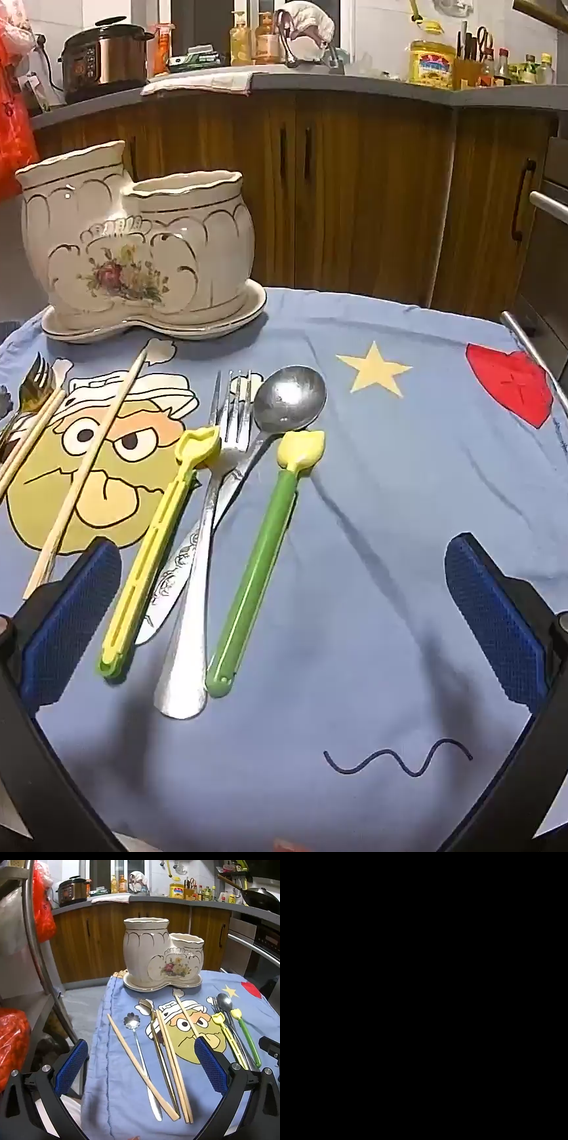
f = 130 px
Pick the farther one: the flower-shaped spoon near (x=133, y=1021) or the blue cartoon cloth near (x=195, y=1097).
The flower-shaped spoon

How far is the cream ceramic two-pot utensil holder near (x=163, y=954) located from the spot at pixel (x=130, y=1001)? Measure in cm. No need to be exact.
11 centimetres

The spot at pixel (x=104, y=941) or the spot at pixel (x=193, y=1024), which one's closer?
The spot at pixel (x=193, y=1024)

